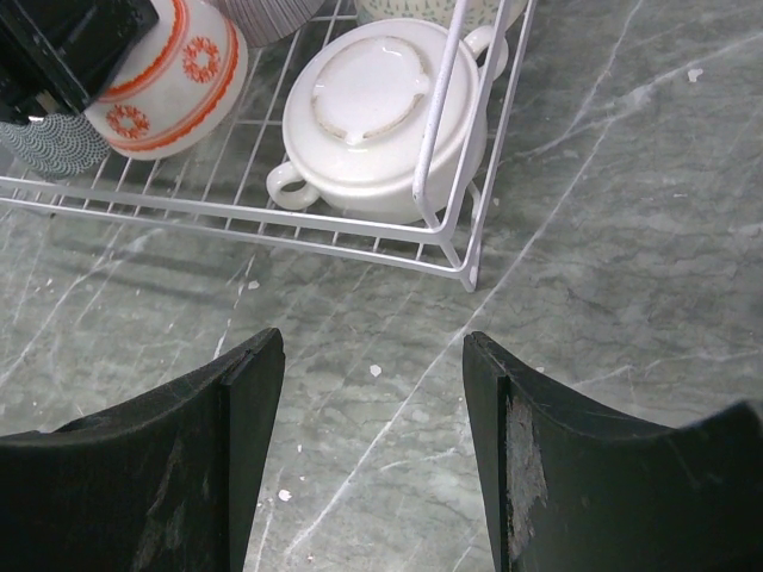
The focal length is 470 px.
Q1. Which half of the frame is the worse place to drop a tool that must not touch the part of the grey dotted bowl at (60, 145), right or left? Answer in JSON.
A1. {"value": "left"}

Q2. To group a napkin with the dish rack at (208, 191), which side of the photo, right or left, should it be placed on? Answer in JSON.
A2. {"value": "left"}

